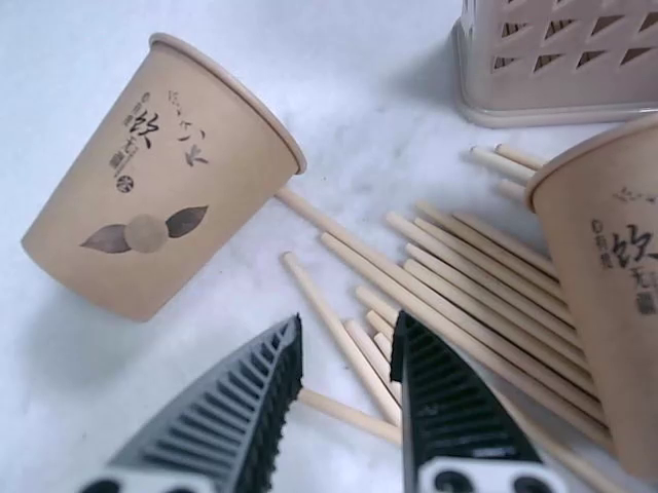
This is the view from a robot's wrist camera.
Query: Between the point at (380, 146) and the point at (515, 469), which is at greater depth?
Result: The point at (380, 146).
Query: Between the point at (513, 96) and the point at (235, 367), which is at greater depth?
Result: The point at (513, 96).
Query: Between the point at (627, 353) and the point at (416, 316), which is at greater depth?
Result: The point at (416, 316).
